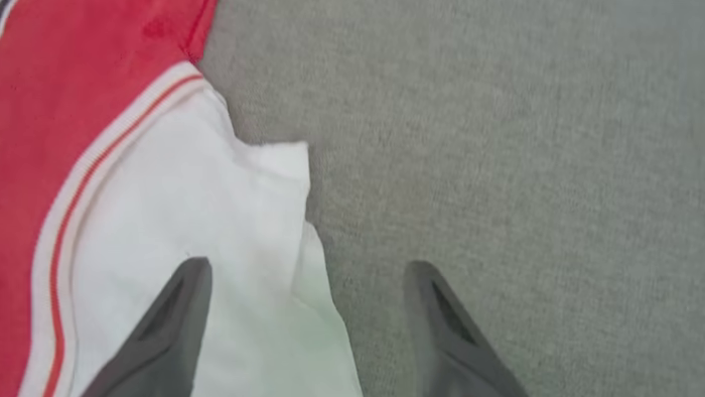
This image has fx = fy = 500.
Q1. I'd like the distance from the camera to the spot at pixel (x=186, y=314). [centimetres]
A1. 8.7 cm

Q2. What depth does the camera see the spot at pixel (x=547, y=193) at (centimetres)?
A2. 19.4 cm

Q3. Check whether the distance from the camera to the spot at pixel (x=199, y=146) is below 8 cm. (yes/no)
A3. no

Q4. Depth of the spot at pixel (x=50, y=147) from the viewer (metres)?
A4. 0.174 m

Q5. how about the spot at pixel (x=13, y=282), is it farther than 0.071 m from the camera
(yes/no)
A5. yes

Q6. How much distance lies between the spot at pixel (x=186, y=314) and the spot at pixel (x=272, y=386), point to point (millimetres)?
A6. 78 mm

